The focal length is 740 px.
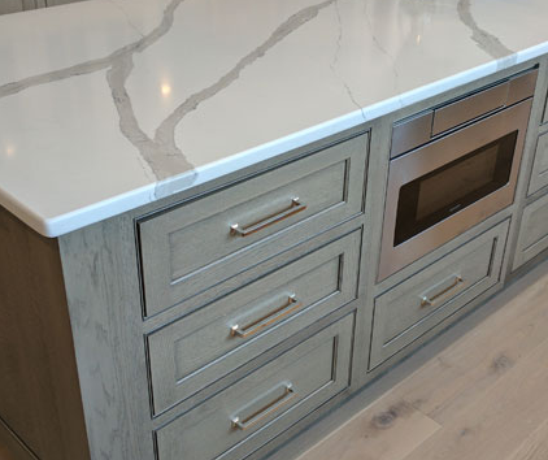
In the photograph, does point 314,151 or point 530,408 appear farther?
point 530,408

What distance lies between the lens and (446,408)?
1.93 meters

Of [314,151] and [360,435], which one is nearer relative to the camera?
[314,151]

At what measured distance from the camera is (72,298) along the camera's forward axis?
1084 millimetres

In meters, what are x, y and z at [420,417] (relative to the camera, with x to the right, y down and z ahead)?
(0.37, 0.48, 1.90)

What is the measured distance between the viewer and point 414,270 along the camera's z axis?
1813 millimetres

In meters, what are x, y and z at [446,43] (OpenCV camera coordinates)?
(0.39, -0.43, 1.70)

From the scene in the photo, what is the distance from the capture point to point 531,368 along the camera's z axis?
6.83 feet

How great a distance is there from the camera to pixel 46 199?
101cm

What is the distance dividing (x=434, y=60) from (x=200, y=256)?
27.7 inches

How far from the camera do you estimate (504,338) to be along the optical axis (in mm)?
2199

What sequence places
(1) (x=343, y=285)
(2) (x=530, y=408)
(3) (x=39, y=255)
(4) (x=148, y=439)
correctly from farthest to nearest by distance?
1. (2) (x=530, y=408)
2. (1) (x=343, y=285)
3. (4) (x=148, y=439)
4. (3) (x=39, y=255)

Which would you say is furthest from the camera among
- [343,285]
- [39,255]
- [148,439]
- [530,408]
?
[530,408]

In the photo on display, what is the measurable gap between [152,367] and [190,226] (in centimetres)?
26

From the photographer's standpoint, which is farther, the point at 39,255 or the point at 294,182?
the point at 294,182

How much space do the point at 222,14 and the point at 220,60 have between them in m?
0.38

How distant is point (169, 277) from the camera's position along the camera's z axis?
1221 mm

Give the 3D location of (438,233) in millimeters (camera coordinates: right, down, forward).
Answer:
(404, 8, 1823)

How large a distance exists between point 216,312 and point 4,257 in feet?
1.21

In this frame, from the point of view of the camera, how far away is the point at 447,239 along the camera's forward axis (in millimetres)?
1868

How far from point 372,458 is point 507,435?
14.0 inches

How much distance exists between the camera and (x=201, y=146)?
3.86 ft

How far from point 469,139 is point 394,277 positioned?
1.21 ft
